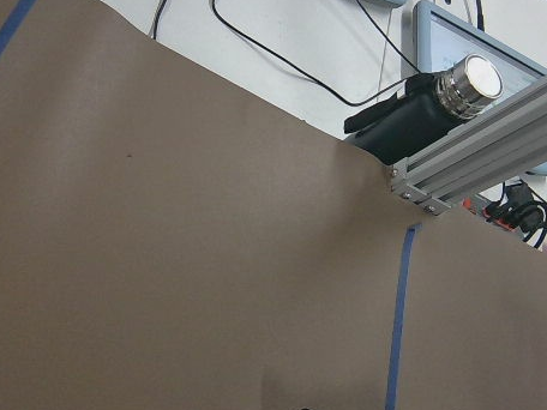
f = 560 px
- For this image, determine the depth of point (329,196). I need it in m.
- 0.527 meters.
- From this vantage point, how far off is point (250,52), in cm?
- 68.8 centimeters.
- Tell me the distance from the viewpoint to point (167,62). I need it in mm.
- 490 millimeters.
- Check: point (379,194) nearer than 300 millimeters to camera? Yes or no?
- No.
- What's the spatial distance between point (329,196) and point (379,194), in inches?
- 2.5 inches.
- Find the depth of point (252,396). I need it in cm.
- 42.2 centimeters.
